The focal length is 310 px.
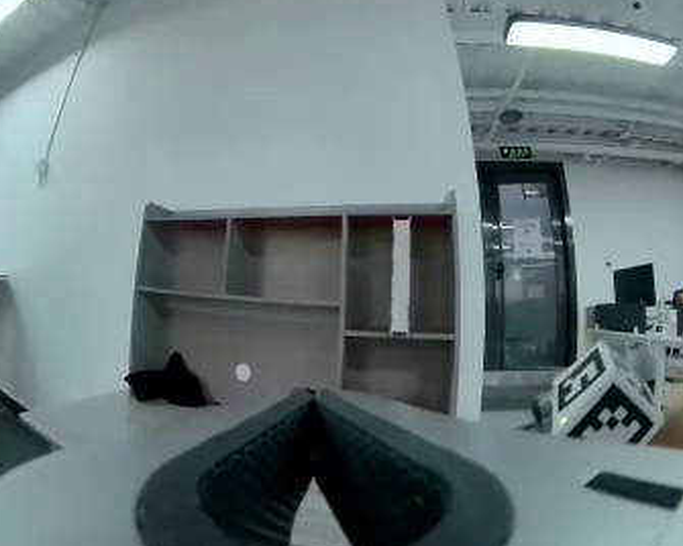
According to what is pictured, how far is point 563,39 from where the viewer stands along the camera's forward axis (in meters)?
1.24

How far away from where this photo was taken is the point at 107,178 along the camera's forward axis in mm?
1063

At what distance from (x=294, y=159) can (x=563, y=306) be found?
350.8cm

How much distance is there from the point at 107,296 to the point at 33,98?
177.8 centimetres

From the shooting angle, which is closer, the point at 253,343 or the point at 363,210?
the point at 363,210

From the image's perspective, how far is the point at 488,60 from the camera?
1.98 meters

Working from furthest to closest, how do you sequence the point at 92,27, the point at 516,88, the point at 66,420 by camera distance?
the point at 516,88, the point at 92,27, the point at 66,420

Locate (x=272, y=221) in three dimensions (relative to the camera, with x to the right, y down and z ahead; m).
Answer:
(-0.190, -0.142, 0.820)

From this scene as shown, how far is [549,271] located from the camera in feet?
10.40

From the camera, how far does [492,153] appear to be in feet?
9.81

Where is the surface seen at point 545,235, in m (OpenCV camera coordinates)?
(2.331, -0.377, 3.206)

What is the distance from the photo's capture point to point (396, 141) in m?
0.87

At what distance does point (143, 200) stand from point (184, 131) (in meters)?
0.32

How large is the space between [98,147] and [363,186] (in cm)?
124.9

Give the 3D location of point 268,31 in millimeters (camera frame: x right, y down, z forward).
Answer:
(-279, -968, 986)

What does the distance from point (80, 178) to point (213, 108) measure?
771 millimetres

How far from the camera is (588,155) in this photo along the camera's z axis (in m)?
3.03

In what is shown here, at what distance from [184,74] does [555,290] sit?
3863mm

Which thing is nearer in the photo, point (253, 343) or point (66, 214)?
point (253, 343)

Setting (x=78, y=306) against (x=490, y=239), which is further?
(x=490, y=239)

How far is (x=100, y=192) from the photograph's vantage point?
3.482ft

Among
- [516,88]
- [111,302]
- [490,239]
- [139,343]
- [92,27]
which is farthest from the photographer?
[490,239]

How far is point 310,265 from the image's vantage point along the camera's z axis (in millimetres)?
868
